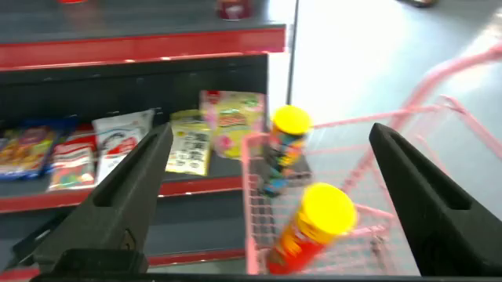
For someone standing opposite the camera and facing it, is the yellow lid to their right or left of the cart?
Right
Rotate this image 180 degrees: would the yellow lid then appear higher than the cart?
No
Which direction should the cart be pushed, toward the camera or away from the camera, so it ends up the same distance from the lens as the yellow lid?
Toward the camera
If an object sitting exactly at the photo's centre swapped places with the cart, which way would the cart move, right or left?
Left
